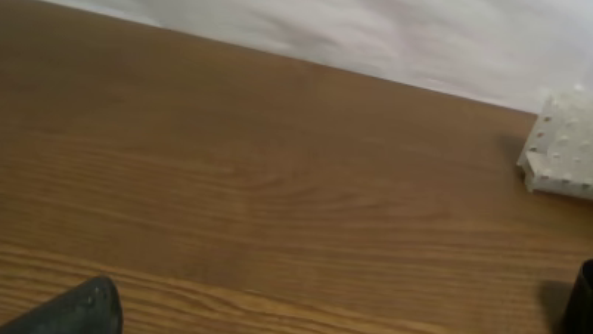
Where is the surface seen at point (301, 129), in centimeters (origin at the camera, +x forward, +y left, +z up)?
(49.4, -0.6, 3.9)

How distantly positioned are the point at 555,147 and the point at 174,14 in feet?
1.585

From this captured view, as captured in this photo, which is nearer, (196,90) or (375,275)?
(375,275)

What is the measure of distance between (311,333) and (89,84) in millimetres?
348

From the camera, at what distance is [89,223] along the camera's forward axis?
350 mm

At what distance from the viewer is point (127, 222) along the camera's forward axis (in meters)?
0.356

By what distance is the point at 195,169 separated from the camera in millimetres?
416

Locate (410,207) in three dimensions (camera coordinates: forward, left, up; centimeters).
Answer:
(41.6, -10.1, -3.6)

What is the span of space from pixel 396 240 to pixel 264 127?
0.182 metres

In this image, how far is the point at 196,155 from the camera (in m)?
0.432

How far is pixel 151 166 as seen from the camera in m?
0.412

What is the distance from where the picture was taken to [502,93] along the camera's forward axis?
23.90 inches

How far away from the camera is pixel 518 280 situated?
14.24 inches

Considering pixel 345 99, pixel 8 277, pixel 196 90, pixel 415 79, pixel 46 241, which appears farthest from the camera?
pixel 415 79

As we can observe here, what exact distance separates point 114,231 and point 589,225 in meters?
0.411

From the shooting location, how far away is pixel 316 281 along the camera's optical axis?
1.099ft

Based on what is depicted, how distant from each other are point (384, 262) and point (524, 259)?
4.91 inches

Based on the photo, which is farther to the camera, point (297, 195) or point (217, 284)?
point (297, 195)

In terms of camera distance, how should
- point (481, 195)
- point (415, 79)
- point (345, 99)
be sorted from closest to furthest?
point (481, 195) → point (345, 99) → point (415, 79)

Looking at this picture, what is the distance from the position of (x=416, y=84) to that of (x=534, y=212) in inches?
9.89

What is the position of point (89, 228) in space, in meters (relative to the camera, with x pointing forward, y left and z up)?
(0.348, 0.140, -0.041)

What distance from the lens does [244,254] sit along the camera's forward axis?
34.6cm

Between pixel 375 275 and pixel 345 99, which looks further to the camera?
pixel 345 99
